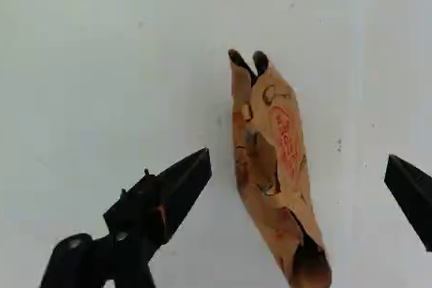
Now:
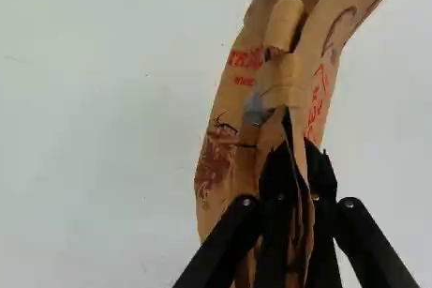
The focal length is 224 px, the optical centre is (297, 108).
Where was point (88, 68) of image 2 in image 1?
[70, 21]
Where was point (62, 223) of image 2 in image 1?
[74, 206]
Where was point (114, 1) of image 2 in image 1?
out of view
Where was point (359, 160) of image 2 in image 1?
[419, 116]
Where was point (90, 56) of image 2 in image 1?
[70, 5]
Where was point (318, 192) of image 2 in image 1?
on the gripper
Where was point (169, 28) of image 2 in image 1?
out of view
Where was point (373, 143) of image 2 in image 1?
out of view
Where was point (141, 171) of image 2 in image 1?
[153, 143]
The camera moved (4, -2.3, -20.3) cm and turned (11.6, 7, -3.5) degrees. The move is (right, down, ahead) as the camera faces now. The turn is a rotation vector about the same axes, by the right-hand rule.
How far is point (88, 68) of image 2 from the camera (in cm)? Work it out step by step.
Same point in image 1: (70, 21)
Lens distortion: too large to triangulate
Depth by eye: about 76.8 cm
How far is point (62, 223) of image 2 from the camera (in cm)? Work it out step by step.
Same point in image 1: (74, 206)
Lens distortion: too large to triangulate
Depth by eye: about 61.9 cm
